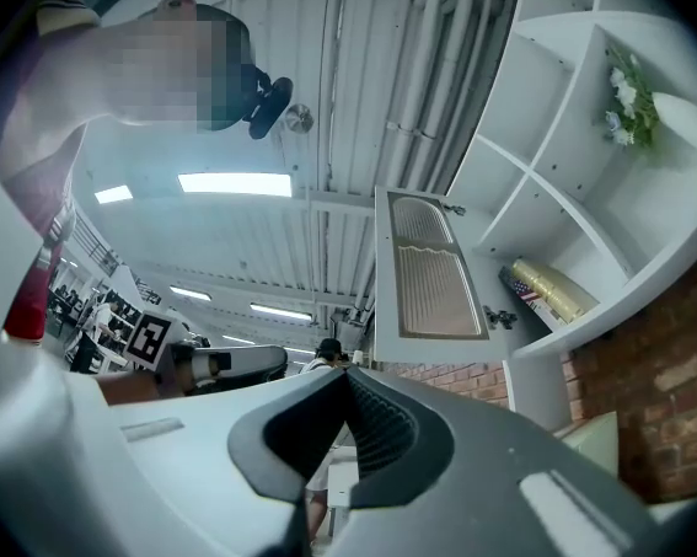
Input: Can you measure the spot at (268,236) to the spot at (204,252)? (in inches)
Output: roughly 56.4 inches
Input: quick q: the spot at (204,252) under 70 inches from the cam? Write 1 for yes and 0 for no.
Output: 0
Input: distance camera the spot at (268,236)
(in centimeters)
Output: roughly 232.2 centimeters
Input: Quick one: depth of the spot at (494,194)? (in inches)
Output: roughly 24.1 inches
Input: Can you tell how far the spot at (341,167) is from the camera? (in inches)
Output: roughly 61.5 inches
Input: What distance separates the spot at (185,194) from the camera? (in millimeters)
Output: roughly 1793 millimeters
